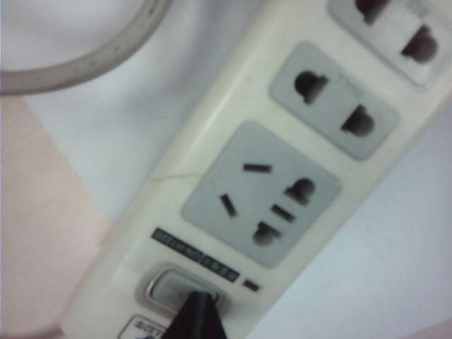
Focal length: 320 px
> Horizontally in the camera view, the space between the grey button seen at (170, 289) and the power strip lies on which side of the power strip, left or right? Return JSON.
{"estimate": "left"}
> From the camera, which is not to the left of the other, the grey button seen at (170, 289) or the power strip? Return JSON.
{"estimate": "the power strip"}
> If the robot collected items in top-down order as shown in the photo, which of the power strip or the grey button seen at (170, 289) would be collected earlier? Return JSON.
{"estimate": "the power strip"}
